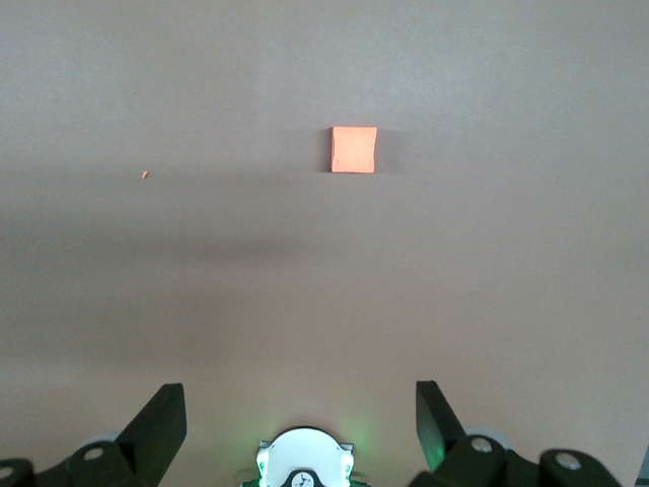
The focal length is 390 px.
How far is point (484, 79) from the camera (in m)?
0.56
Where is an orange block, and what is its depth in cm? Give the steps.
Position in the image: (352, 142)
Endpoints: (354, 127), (354, 171)
Span in the image = 171 - 127 = 44 px
Real span ≈ 6.4 cm
Distance = focal length · real span / span in the image = 390 · 6.4 / 44 = 56.7 cm
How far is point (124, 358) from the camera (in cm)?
71.4
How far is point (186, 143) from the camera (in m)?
0.60
